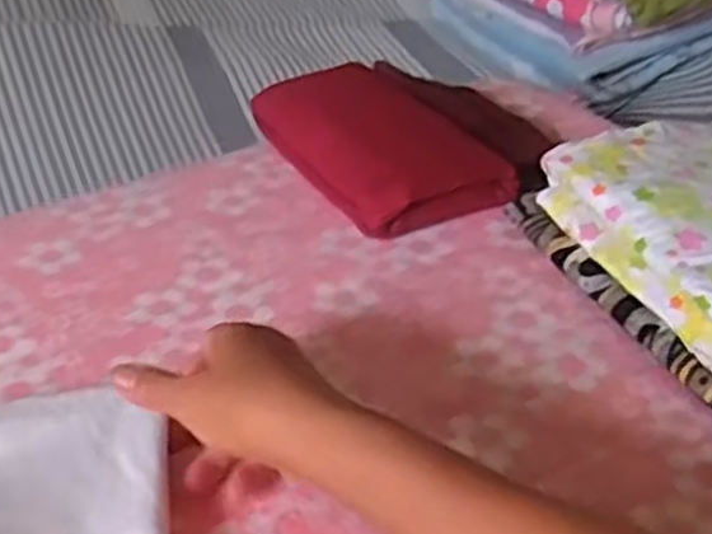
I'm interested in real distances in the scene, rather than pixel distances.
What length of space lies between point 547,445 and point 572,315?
0.403 ft

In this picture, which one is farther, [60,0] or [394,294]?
[60,0]

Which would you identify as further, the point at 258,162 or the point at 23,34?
the point at 23,34

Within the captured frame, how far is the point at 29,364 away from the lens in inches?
23.91

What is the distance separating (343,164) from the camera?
721mm

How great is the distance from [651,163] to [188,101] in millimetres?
767

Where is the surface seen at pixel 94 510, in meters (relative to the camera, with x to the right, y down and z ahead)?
(-0.130, 0.120, 0.484)

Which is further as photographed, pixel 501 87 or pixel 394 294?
pixel 501 87

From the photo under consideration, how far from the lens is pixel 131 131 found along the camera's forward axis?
123.5 centimetres

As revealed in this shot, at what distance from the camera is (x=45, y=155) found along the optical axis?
3.909 ft

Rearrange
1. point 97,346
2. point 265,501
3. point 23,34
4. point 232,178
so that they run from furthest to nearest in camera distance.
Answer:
point 23,34, point 232,178, point 97,346, point 265,501

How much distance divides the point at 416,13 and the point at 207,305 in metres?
0.961

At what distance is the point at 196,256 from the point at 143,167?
543mm

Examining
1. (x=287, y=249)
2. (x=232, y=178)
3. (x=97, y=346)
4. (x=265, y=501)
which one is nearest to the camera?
(x=265, y=501)

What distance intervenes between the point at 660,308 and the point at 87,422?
1.110ft

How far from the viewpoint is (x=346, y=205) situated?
28.94 inches

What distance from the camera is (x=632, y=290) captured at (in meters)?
0.606

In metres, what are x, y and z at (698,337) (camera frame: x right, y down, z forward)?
(0.194, 0.040, 0.559)

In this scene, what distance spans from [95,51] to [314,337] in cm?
78.2

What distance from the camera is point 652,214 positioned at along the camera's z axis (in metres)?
0.599

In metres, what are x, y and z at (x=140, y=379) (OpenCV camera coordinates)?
(-0.110, 0.057, 0.495)

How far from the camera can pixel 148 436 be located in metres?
0.520

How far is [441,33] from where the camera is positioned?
148.1 centimetres
